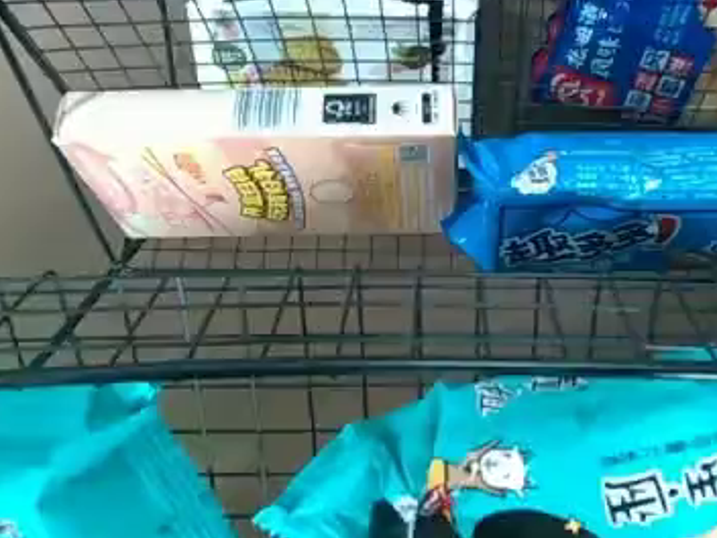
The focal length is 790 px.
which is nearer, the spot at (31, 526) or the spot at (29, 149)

The spot at (31, 526)

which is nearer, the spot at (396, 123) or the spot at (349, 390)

The spot at (396, 123)

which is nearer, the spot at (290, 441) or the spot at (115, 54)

The spot at (115, 54)

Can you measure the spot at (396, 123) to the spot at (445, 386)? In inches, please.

Approx. 6.0 inches

